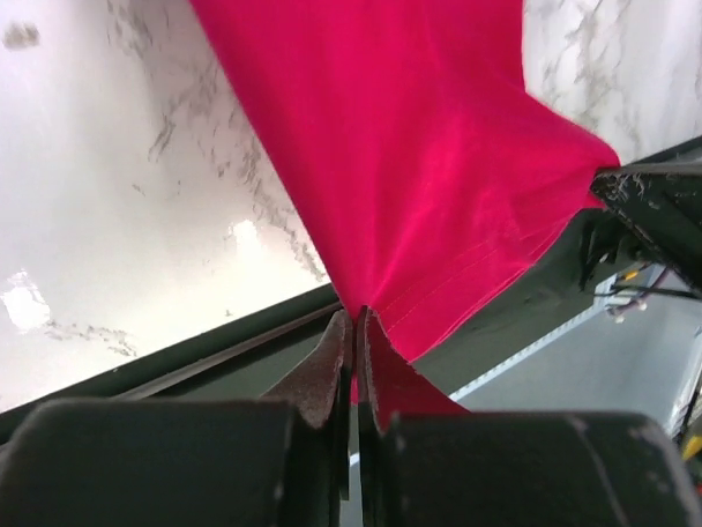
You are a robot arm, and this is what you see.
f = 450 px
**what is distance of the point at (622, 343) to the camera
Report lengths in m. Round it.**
Depth: 0.53 m.

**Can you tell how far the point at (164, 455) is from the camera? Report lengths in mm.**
Looks like 32 mm.

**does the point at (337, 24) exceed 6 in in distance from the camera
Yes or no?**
yes

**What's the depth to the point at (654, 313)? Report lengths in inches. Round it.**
22 in.

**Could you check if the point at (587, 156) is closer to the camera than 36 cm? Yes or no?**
yes

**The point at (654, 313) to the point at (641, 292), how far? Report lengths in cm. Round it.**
Approximately 8 cm.

